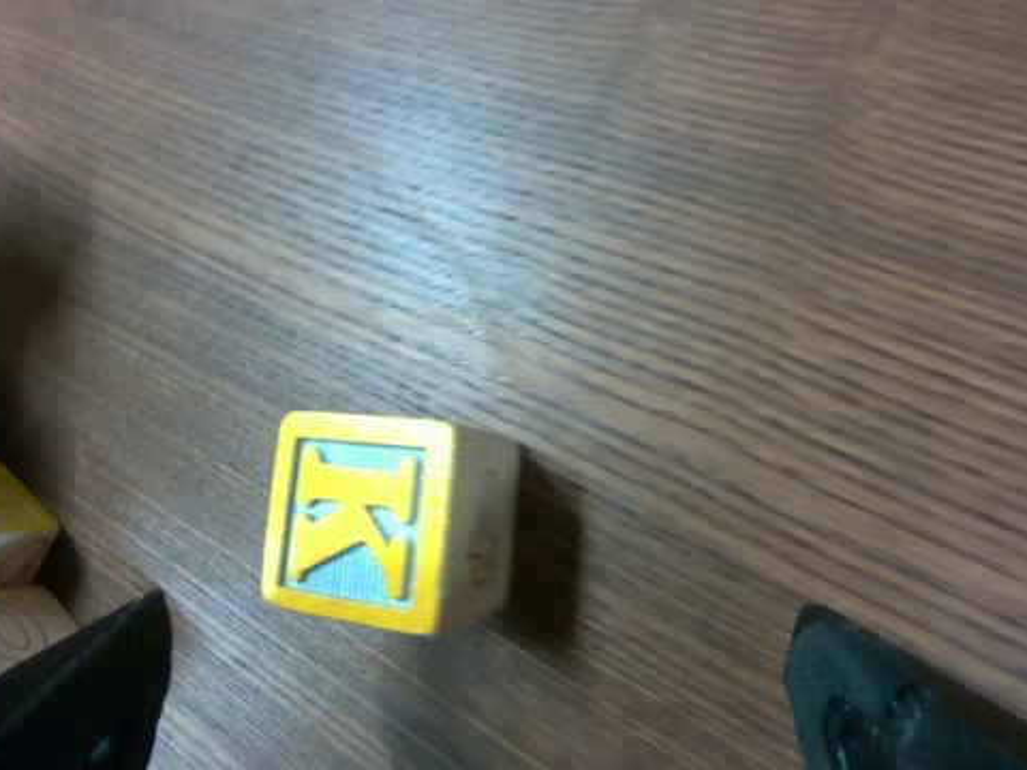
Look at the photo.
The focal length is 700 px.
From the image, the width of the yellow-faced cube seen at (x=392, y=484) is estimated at 39 mm.
